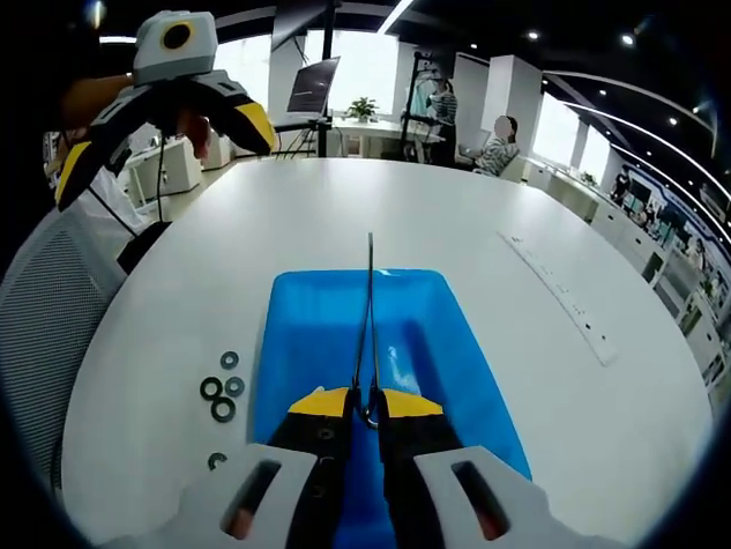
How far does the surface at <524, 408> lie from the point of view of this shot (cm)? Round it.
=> Around 14 cm
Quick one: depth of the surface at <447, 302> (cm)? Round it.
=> Around 16 cm
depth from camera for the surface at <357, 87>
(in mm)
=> Around 3071 mm
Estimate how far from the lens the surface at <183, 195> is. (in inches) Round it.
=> Around 94 in
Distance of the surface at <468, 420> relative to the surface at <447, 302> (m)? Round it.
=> Around 0.08 m
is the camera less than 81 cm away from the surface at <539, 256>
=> Yes
